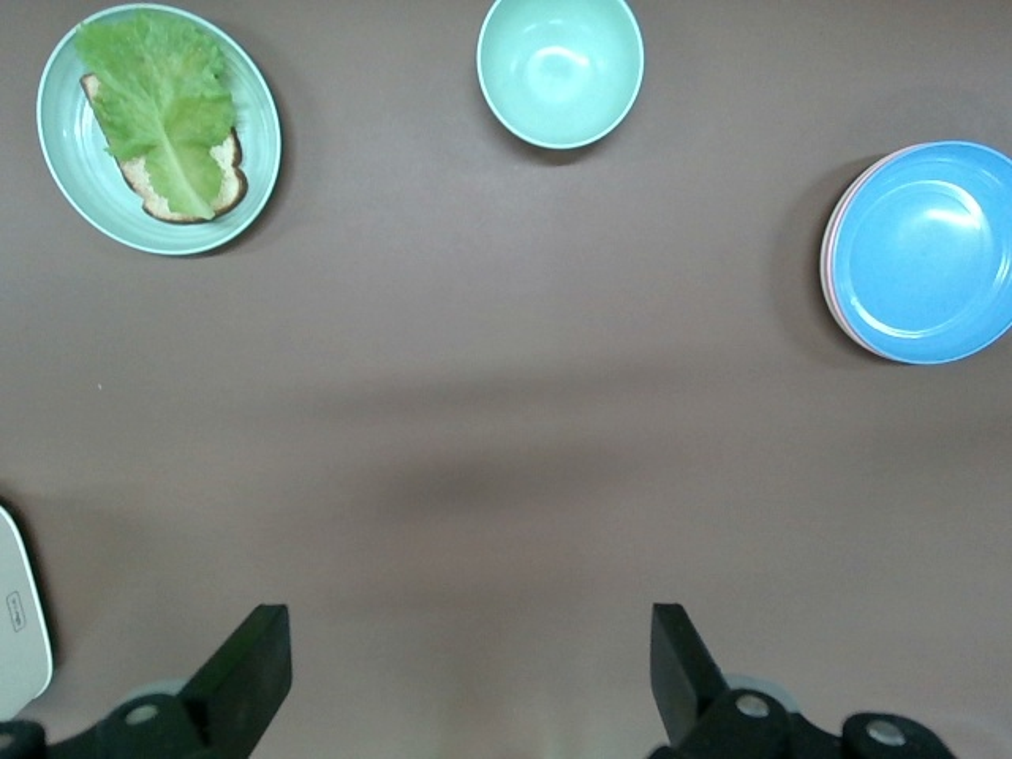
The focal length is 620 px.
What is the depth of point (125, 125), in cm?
50.8
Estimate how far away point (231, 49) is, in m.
0.51
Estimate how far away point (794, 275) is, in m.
0.58
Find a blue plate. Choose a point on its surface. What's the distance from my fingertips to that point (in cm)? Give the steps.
Where the fingertips would meet: pixel (472, 618), depth ~ 16.4 cm
Blue plate: pixel (925, 252), depth ~ 57.0 cm
Forward = object depth - fingertip depth = 57.0 - 16.4 = 40.6 cm
Right of the fingertips ~ 40.0 cm
Down from the fingertips ~ -18.8 cm
Total distance = sqrt(forward**2 + right**2 + down**2) = sqrt(40.6**2 + 40.0**2 + (-18.8)**2) = 60.0 cm
